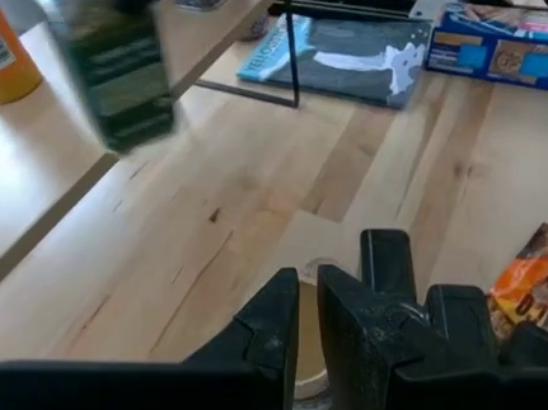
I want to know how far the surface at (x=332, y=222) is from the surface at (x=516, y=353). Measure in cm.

19.2

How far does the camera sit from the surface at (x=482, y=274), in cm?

33.5

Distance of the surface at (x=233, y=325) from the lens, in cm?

7.1

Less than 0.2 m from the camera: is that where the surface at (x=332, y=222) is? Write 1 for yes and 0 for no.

0

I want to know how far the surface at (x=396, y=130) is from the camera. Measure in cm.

45.1

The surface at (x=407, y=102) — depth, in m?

0.477

